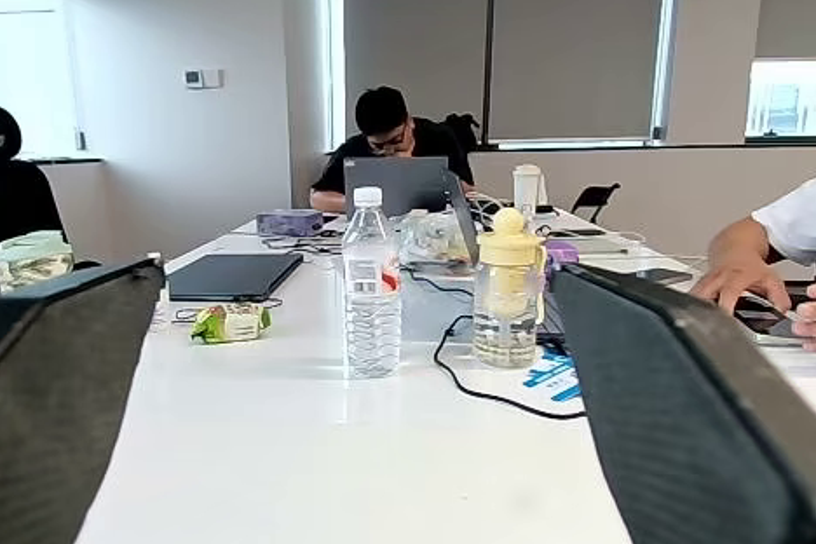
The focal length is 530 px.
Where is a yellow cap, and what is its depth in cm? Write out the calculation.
Position in the image: (506, 248)
Edges: (480, 237), (539, 237)
Span in pixels = 539 - 480 = 59 px
True span: about 7.2 cm
Distance = focal length * true span / span in pixels = 530 * 7.2 / 59 = 64.7 cm
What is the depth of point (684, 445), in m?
0.06
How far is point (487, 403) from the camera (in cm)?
56.7
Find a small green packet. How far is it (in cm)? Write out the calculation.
Position in the image: (224, 323)
Edges: (196, 323), (269, 323)
Span in pixels = 269 - 196 = 73 px
True span: about 10.2 cm
Distance = focal length * true span / span in pixels = 530 * 10.2 / 73 = 74.1 cm
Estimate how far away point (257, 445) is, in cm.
50.0
